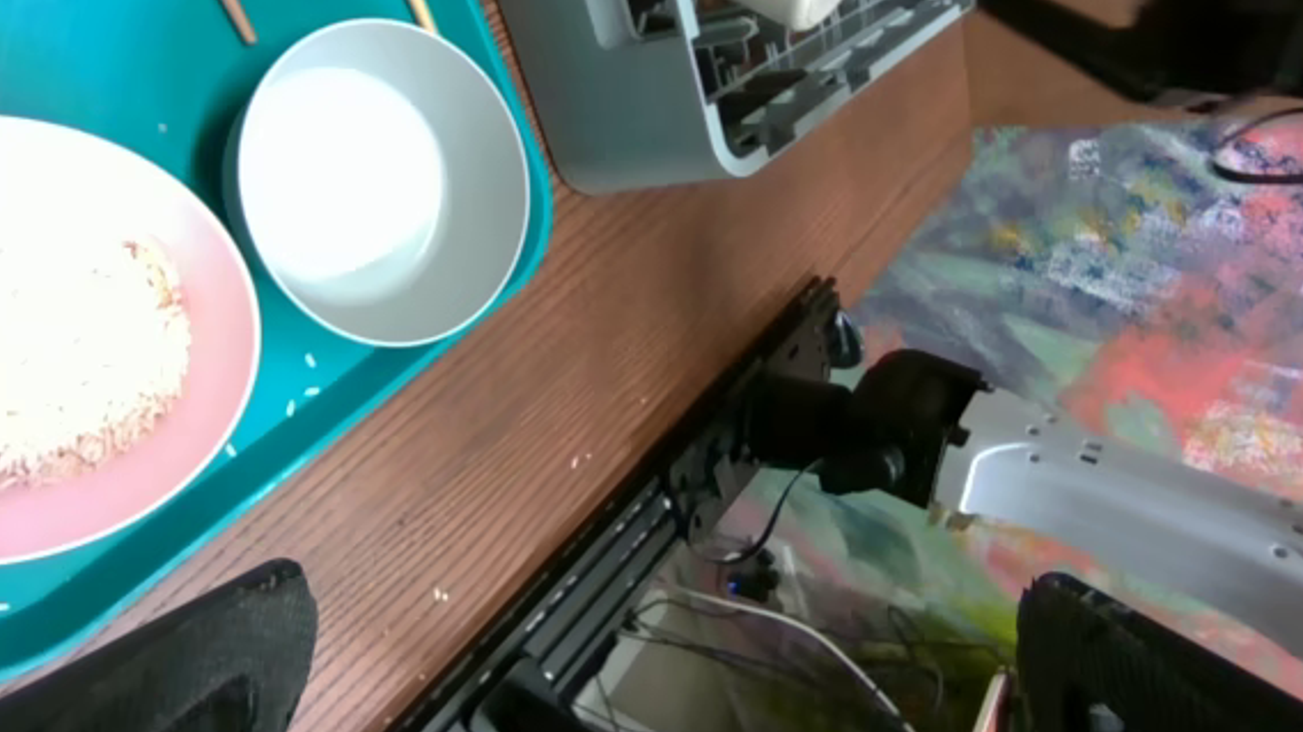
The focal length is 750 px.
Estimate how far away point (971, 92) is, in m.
0.843
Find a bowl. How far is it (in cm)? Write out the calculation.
Position in the image: (379, 170)
Edge pixels: (280, 287), (488, 79)
Size in the image = √((488 − 280)² + (287 − 79)²) = 294 px
Physical size ≈ 11.5 cm
Distance from the camera = focal length × physical size ÷ size in the image = 750 × 11.5 ÷ 294 = 29.3 cm
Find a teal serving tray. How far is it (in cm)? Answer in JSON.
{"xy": [83, 33], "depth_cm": 23.7}
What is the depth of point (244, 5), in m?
0.272
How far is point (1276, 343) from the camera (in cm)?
77.8
